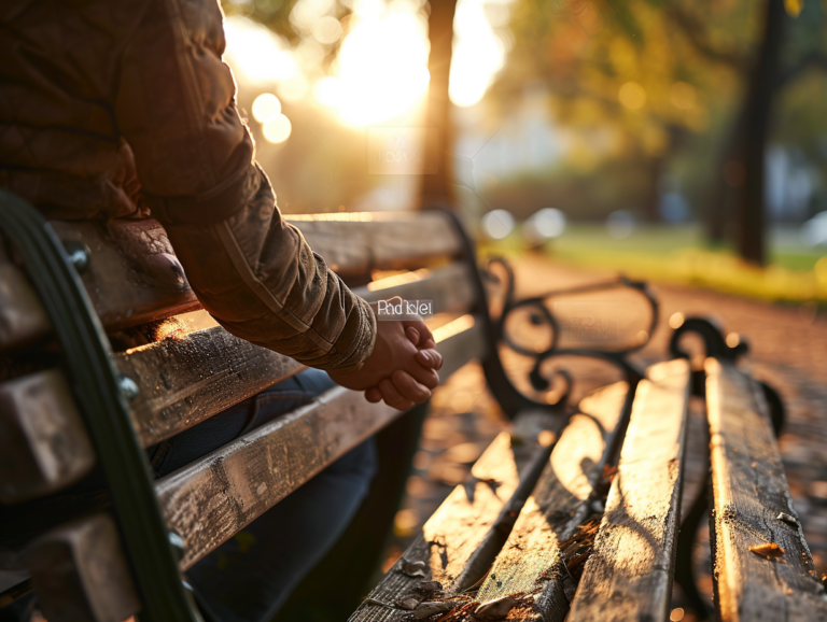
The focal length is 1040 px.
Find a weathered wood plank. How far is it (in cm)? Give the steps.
Pixel: (243, 364)
Opposite edges: (130, 406), (470, 286)
Apparent size = √((470 - 130)² + (406 - 286)²) = 361 px
Actual size ≈ 41.3 cm
Depth = focal length × actual size / apparent size = 1040 × 41.3 / 361 = 119.0 cm
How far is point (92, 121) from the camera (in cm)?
103.1
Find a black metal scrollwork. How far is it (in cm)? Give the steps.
Pixel: (554, 325)
Opposite edges: (495, 319), (653, 331)
Apparent size = √((653 - 495)² + (331 - 319)²) = 158 px
Actual size ≈ 34.5 cm
Depth = focal length × actual size / apparent size = 1040 × 34.5 / 158 = 227.1 cm
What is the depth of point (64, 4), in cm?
98.1
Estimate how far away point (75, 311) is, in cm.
95.3
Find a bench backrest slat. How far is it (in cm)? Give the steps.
Pixel: (276, 461)
Opposite edges: (169, 525), (479, 335)
Apparent size = √((479 - 169)² + (525 - 335)²) = 364 px
Actual size ≈ 43.5 cm
Depth = focal length × actual size / apparent size = 1040 × 43.5 / 364 = 124.3 cm
